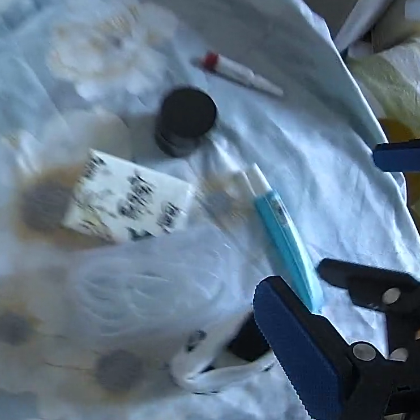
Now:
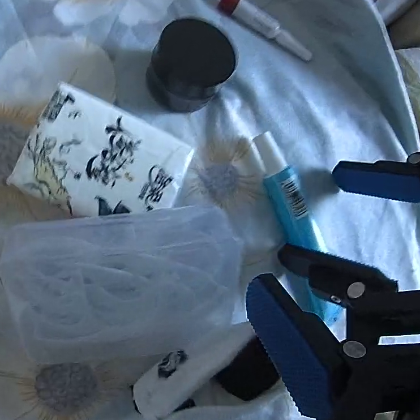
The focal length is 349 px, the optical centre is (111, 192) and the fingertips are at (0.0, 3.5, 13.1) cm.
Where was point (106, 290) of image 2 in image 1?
[141, 292]
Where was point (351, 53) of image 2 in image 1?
[318, 81]
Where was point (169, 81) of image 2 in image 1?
[170, 137]
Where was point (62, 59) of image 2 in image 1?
[89, 128]
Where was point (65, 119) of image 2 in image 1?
[97, 175]
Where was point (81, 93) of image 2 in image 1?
[107, 155]
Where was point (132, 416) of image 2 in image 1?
[172, 390]
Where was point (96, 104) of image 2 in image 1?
[118, 161]
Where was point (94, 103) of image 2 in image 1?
[117, 161]
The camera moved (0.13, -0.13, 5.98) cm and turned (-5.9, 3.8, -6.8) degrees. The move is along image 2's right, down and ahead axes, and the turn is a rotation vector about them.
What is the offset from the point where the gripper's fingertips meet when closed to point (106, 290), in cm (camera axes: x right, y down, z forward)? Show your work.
Match in image 1: (141, 292)
Lens distortion: small
Without the rotation = (141, 292) rotated by (5.9, -3.8, 6.8) degrees = (108, 255)
Shift in y = 255 - 290 = -35 px
Pixels from centre = 255 - 192 = 63 px
Depth = (focal length * move down - pixels from centre * move ahead) / shift = (349 * (-0.13) - 63 * 5.98) / (-35) = (-45.37 - 376.74) / (-35) = -422.11 / (-35) = 12.1 cm
Right of the camera = (x - centre x) * depth / focal length = (106 - 111) * 12.1 / 349 = -0.2 cm
Down from the camera = (y - centre y) * depth / focal length = (290 - 192) * 12.1 / 349 = 3.4 cm
From the fingertips = (right, down, depth) - fingertips = (-0.2, 3.4, 12.1) - (0.0, 3.5, 13.1) = (-0.2, -0.1, -1.0) cm
Is that point where the fingertips would close? yes
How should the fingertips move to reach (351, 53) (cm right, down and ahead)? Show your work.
Match in image 1: (318, 81)
Lens distortion: too large to triangulate
Depth ≈ 18.4 cm
Right of the camera ≈ 16.6 cm
Down from the camera ≈ -9.6 cm
From the fingertips = (right, down, depth) - fingertips = (16.6, -9.6, 18.4) - (0.0, 3.5, 13.1) = (16.6, -13.1, 5.3) cm
Is that point where the fingertips would close? no
